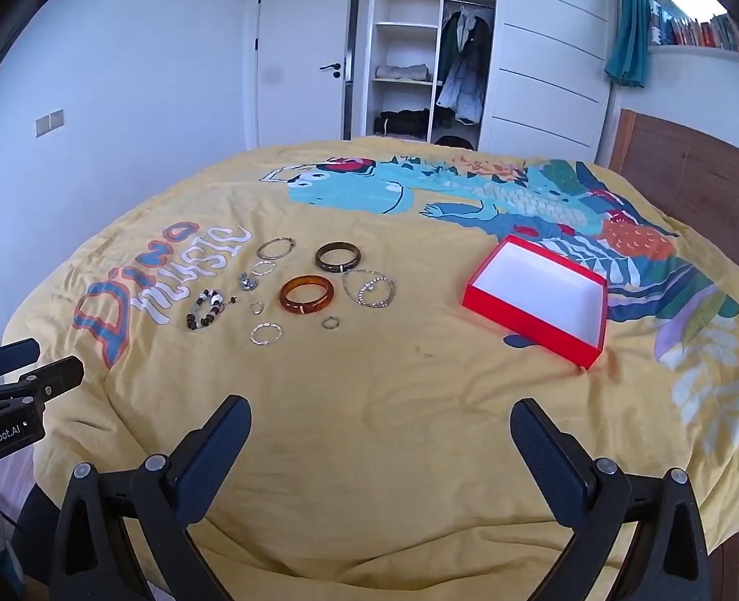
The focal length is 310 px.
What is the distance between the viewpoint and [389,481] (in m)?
0.23

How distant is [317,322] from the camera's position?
14.96 inches

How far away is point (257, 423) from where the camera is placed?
0.26 metres

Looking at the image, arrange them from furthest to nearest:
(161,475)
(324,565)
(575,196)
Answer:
(575,196), (324,565), (161,475)

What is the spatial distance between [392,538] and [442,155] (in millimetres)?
1238

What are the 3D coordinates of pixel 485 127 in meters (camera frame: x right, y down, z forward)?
(0.630, -0.961, 1.400)

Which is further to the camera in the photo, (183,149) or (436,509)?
(183,149)

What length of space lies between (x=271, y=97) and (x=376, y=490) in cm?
260.7

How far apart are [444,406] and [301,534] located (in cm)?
18.4

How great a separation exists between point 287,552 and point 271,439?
4.17 inches

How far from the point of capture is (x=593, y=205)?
0.74 meters

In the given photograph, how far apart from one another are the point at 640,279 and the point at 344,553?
2.353ft

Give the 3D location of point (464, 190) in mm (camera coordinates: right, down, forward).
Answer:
(258, -304, 776)

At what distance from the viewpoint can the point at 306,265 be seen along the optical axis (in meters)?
0.48

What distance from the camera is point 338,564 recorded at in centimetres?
17.0

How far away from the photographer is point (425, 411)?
28.3cm

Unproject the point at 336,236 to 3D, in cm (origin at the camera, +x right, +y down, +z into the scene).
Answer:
(-6.0, -11.6, 55.0)

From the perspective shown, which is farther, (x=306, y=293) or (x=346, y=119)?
(x=346, y=119)

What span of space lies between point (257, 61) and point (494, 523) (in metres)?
2.85

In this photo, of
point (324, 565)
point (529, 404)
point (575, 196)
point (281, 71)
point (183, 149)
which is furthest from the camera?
point (281, 71)

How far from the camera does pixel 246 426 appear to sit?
9.7 centimetres

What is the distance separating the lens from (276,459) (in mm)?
234
